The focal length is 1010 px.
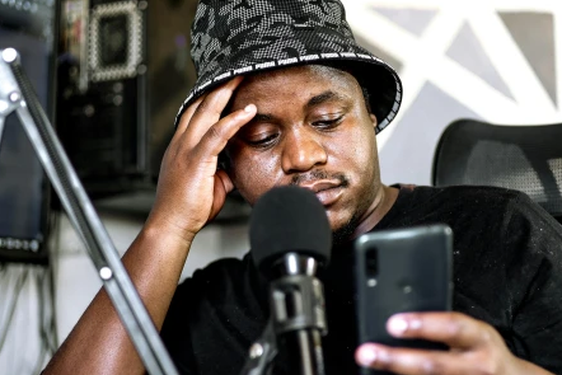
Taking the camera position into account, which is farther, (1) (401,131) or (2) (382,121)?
(1) (401,131)

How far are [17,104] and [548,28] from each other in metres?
1.85

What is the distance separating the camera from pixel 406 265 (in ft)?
2.53

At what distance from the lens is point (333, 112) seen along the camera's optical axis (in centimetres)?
135

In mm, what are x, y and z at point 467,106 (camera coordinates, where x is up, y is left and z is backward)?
(205, -469, -2538)

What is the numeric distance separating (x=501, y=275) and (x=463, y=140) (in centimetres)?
54

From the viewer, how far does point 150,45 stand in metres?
2.18

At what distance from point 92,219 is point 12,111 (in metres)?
0.12

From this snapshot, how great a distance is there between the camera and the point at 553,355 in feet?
3.77

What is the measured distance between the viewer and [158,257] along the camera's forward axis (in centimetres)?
130

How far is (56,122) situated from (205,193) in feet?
3.06

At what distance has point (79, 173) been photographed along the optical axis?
2.18 meters

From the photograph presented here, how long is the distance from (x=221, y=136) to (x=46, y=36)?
2.89ft

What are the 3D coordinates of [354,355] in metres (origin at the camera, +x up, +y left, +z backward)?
(-0.22, -0.09, -1.30)

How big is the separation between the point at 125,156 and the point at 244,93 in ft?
2.79

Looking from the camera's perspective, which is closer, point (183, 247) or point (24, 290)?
point (183, 247)

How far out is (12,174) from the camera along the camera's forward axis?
1957mm

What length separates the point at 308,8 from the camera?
4.59ft

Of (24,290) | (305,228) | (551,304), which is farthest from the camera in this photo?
(24,290)

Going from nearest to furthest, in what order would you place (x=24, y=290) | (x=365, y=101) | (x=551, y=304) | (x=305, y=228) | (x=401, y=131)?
(x=305, y=228), (x=551, y=304), (x=365, y=101), (x=24, y=290), (x=401, y=131)

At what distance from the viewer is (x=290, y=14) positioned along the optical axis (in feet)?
4.56

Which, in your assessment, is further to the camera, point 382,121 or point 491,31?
point 491,31

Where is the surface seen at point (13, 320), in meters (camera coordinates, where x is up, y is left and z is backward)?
(-0.28, 0.56, -2.12)
